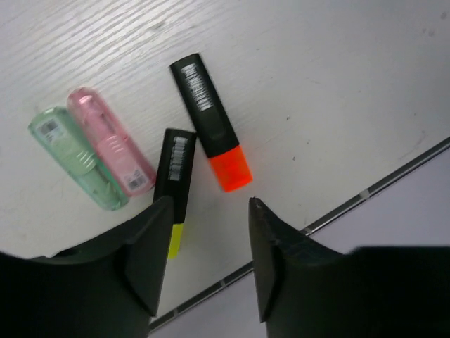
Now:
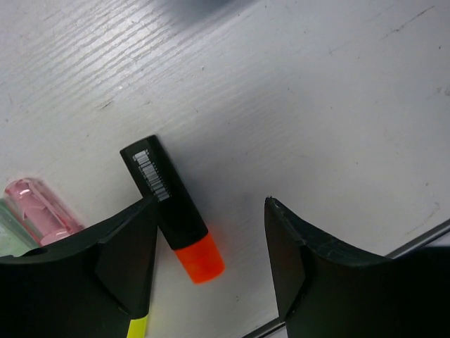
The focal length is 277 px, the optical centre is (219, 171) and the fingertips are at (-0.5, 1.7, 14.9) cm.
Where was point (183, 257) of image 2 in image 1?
[216, 165]
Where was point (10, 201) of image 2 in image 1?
[74, 107]
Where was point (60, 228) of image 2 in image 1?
[114, 135]
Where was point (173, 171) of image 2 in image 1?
[212, 85]
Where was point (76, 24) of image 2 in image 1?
out of view
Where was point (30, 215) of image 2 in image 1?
[89, 121]
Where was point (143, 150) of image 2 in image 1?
[191, 63]
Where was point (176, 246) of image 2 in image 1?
[210, 154]
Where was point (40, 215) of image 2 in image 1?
[98, 121]
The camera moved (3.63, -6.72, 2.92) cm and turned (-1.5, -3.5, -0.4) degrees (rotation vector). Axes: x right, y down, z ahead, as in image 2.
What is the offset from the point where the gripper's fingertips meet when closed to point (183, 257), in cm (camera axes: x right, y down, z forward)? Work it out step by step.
In image 1: (216, 165)
Lens distortion: small
With the camera's turn undone = (216, 165) rotated by (1.5, 3.5, 0.4) degrees = (233, 158)
Disparity in y = 158 − 257 = -99 px
Pixels from centre = 158 − 171 = -13 px
Depth = (focal length × move down − pixels from centre × move ahead) ÷ disparity = (277 × (-6.72) − (-13) × 2.92) ÷ (-99) = (-1861.44 − (-37.96)) ÷ (-99) = -1823.48 ÷ (-99) = 18.4 cm
Right of the camera = (x − centre x) × depth ÷ focal length = (183 − 219) × 18.4 ÷ 277 = -2.4 cm
Down from the camera = (y − centre y) × depth ÷ focal length = (257 − 171) × 18.4 ÷ 277 = 5.7 cm
From the fingertips = (right, down, depth) − fingertips = (-2.4, 5.7, 18.4) − (-0.5, 1.7, 14.9) = (-1.9, 4.0, 3.5) cm
Would the fingertips close on that exact spot? no
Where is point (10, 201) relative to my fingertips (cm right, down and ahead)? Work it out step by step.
In image 1: (74, 107)
Lens distortion: small
With the camera's turn undone = (74, 107) rotated by (1.5, 3.5, 0.4) degrees = (95, 100)
Disparity in y = 100 − 201 = -101 px
Pixels from centre = 100 − 171 = -71 px
Depth = (focal length × move down − pixels from centre × move ahead) ÷ disparity = (277 × (-6.72) − (-71) × 2.92) ÷ (-101) = (-1861.44 − (-207.32)) ÷ (-101) = -1654.12 ÷ (-101) = 16.4 cm
Right of the camera ≈ -12.6 cm
Down from the camera ≈ 1.8 cm
From the fingertips = (right, down, depth) − fingertips = (-12.6, 1.8, 16.4) − (-0.5, 1.7, 14.9) = (-12.1, 0.1, 1.5) cm
Would the fingertips close on that exact spot? no
